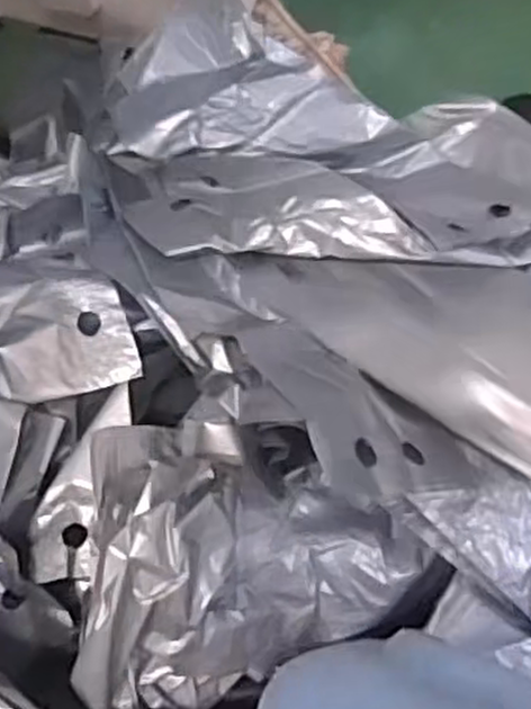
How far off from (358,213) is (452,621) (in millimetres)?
308

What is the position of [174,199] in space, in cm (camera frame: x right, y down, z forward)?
(-7.9, -13.6, 73.4)

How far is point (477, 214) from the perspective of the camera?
65.8 cm

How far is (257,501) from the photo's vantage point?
585 mm

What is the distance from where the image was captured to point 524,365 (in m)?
0.579

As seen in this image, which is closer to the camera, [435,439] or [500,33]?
[435,439]

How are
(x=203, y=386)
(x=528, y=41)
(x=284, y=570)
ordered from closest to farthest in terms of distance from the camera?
(x=284, y=570) → (x=203, y=386) → (x=528, y=41)

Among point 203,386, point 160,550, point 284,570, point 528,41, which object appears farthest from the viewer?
point 528,41

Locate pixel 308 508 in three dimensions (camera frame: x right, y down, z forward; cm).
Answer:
(3.1, 10.8, 60.9)

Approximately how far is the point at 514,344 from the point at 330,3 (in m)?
0.514

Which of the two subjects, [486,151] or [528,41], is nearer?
[486,151]

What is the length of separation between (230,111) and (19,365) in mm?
263

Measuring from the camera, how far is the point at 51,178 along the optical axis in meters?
0.711

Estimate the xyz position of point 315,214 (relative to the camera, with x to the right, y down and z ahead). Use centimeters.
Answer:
(3.9, -10.8, 64.8)

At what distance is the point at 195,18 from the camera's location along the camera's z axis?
64.3 centimetres

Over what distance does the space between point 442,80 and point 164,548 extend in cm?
60.5

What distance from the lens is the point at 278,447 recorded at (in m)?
0.526

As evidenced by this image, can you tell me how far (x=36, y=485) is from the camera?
0.631 metres

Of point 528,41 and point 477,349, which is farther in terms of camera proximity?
point 528,41

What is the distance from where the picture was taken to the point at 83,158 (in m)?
0.689

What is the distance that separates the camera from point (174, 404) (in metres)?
0.722

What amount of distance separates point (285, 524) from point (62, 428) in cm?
18.6

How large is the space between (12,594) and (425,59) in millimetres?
674
